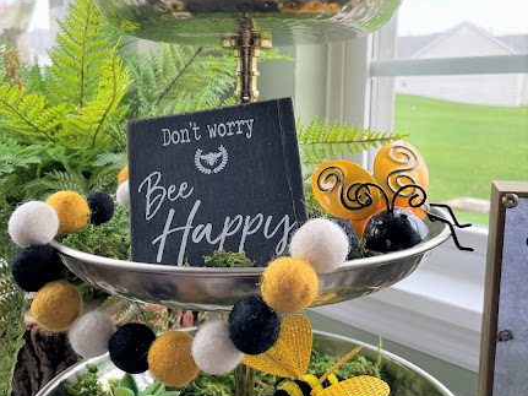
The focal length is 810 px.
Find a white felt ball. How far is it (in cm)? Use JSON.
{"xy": [320, 244], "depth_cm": 47.5}
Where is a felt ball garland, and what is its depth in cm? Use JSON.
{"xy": [173, 343], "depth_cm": 53.7}
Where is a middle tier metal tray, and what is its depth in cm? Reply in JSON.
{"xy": [243, 281], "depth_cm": 48.6}
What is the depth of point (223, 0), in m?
0.49
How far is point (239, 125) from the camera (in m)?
0.54
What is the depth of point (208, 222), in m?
0.54
